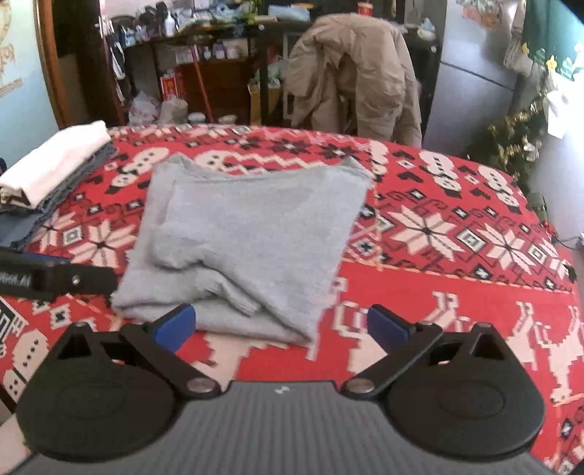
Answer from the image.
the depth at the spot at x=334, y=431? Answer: 4.1 cm
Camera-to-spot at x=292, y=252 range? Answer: 24.4 cm
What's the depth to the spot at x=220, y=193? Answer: 30.6 cm
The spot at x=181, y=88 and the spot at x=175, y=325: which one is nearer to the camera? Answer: the spot at x=175, y=325
